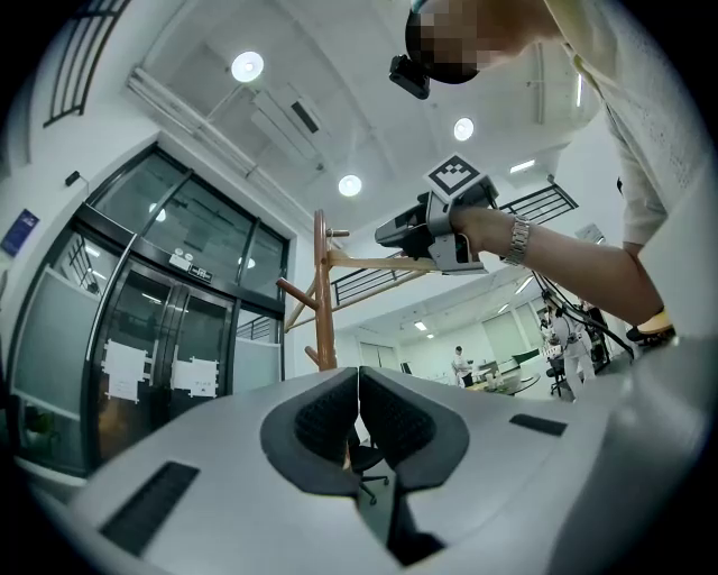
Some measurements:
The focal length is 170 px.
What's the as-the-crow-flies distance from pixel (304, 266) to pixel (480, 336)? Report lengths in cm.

760 cm or so.

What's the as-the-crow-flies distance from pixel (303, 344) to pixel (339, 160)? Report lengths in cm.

446 cm or so.

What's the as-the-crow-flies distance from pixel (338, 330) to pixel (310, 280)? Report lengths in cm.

146 cm or so.

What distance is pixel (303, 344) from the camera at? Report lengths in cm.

Looks like 310 cm.

